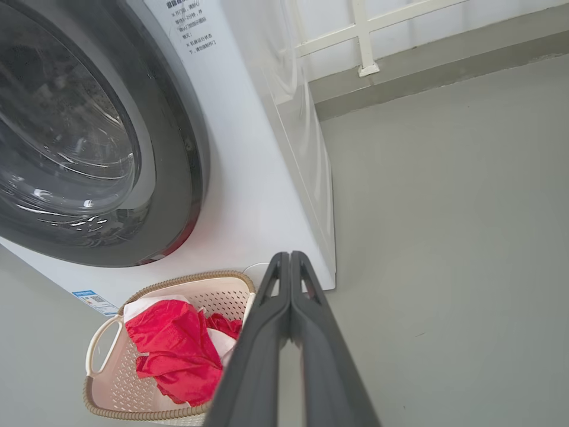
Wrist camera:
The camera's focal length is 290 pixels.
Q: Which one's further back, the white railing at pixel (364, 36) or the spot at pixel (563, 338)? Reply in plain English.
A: Looks like the white railing at pixel (364, 36).
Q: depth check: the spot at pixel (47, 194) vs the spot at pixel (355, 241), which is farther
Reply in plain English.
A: The more distant is the spot at pixel (355, 241).
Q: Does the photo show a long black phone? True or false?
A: false
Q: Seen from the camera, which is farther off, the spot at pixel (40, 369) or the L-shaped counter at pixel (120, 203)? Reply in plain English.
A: This image doesn't seem to have an L-shaped counter in it.
